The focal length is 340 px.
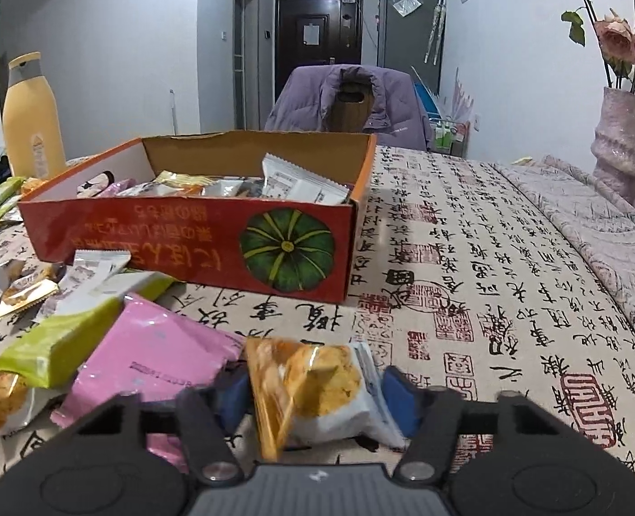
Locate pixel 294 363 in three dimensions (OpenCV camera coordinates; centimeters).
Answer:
(-0.8, 3.7, 11.5)

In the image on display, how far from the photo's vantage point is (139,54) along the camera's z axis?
88.22 inches

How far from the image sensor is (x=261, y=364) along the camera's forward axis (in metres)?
0.11

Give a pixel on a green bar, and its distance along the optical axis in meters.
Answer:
[60, 341], 0.118 meters

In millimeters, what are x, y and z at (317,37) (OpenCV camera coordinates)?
(-1, -3040, 3903)

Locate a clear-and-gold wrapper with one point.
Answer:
[319, 388]

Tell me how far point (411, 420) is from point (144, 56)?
3217 mm

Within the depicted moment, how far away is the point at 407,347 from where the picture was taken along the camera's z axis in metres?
0.19

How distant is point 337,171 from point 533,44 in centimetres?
118.2

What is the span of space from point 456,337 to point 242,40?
13.470 feet

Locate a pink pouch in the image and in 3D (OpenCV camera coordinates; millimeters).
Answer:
[155,355], at (-76, 44, 140)

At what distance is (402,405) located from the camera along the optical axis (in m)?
0.10

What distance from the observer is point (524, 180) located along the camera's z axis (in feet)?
1.58

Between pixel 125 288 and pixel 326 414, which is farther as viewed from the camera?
pixel 125 288

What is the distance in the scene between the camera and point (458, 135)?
1818mm

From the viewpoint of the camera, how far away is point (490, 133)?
1.44 metres

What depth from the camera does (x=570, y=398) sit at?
0.14 metres

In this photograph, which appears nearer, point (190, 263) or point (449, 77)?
point (190, 263)

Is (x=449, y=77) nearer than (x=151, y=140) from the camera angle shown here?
No

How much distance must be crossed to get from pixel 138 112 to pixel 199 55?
75.4 cm
